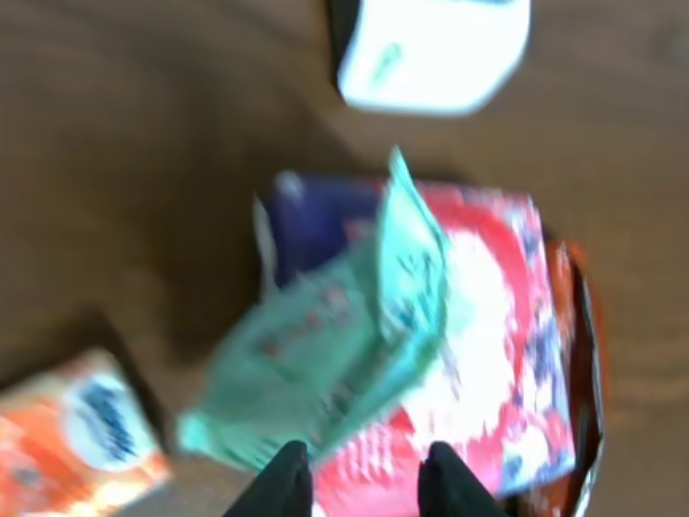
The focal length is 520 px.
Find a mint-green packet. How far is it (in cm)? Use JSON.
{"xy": [320, 358], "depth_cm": 14.9}
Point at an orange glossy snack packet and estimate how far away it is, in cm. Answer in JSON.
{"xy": [19, 470], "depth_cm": 16.5}
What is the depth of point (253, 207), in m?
0.24
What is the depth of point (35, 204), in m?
0.21
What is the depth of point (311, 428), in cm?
14.2
